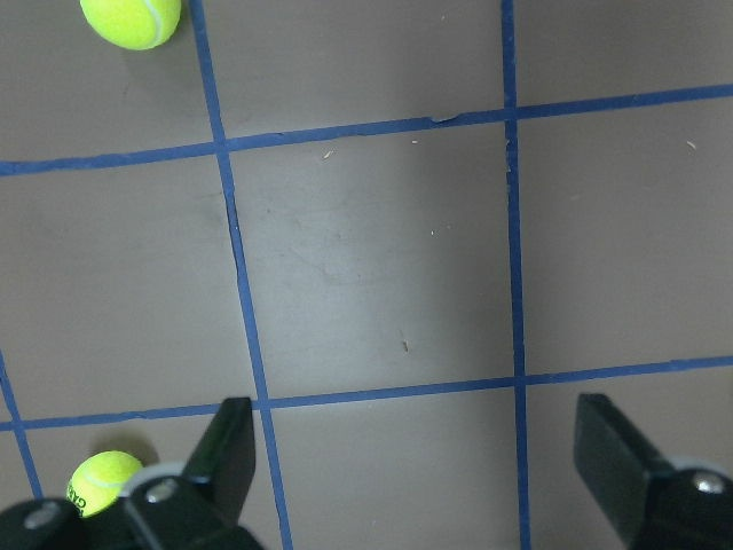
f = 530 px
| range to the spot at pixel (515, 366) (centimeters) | 49.6 |
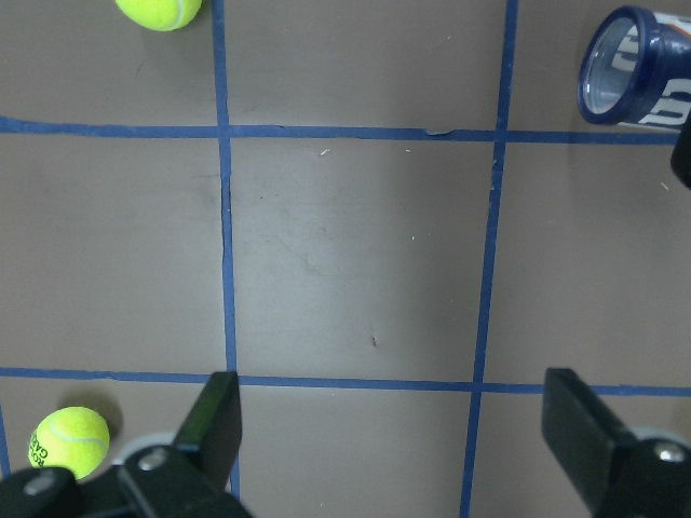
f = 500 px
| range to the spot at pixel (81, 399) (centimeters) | 50.7 |
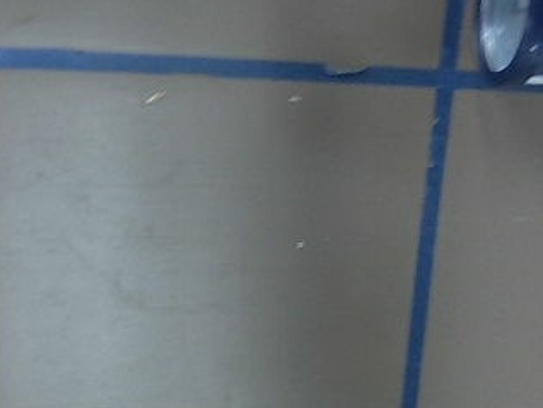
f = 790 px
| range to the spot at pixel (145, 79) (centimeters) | 39.2 |
